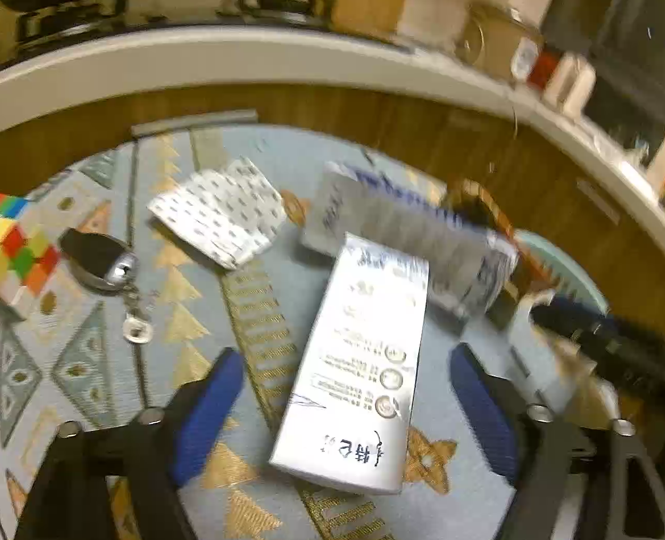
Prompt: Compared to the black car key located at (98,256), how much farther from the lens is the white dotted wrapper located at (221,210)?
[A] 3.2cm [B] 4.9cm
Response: [B]

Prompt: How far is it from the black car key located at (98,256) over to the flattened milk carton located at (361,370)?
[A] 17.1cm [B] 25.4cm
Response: [A]

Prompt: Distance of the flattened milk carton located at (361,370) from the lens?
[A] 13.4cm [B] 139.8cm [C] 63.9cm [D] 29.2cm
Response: [A]

